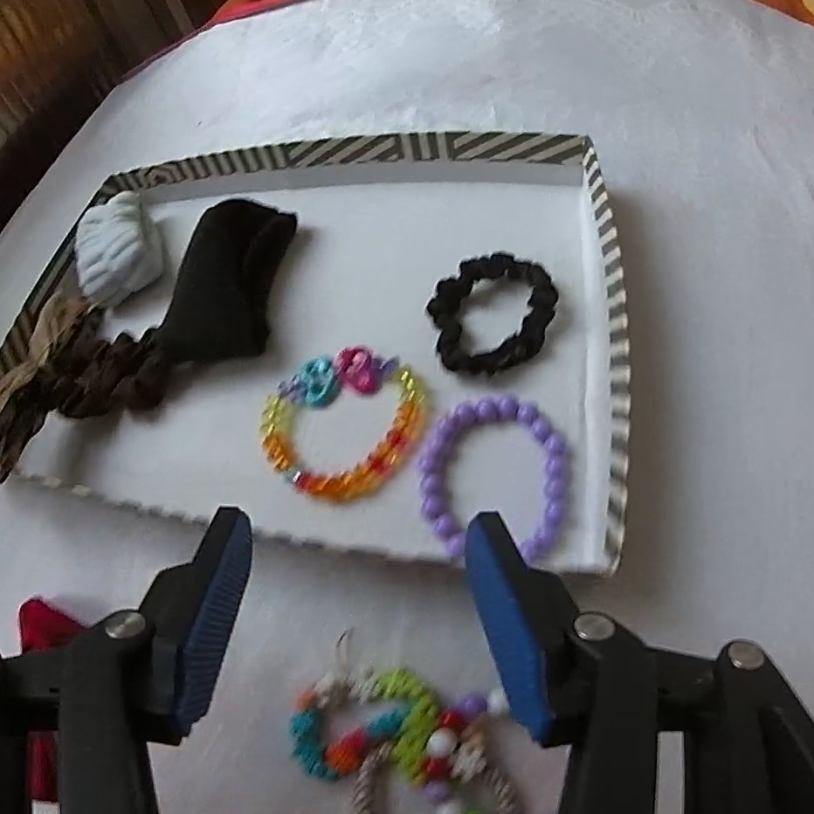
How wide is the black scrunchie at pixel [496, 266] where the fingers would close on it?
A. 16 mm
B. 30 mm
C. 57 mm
C
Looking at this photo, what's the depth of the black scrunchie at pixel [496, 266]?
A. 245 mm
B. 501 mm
A
